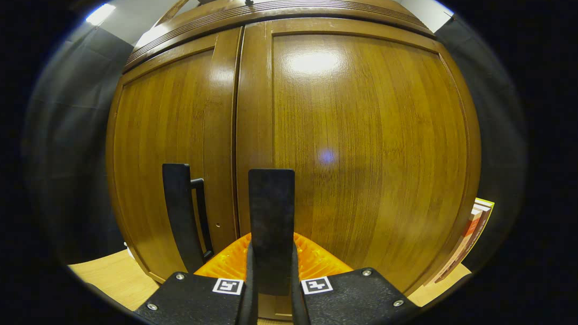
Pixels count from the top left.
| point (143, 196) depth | 175 millimeters |
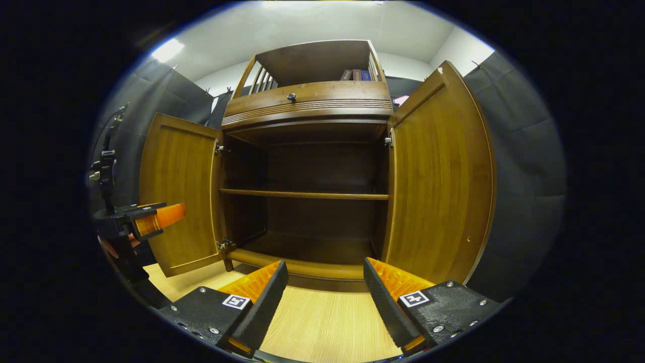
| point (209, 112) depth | 1054 millimeters |
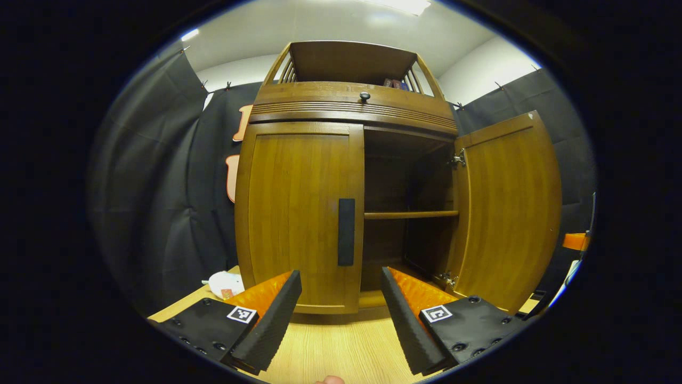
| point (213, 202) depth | 814 millimeters |
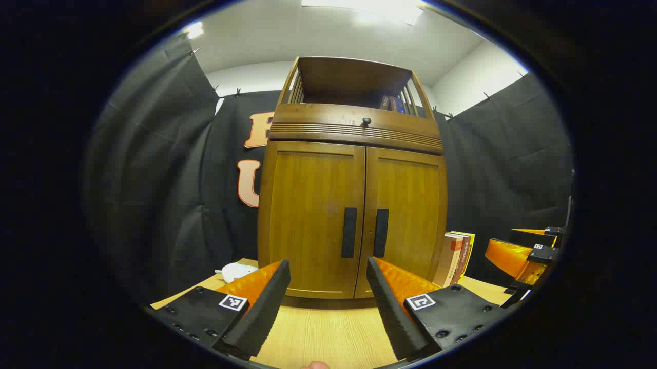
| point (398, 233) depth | 422 millimeters |
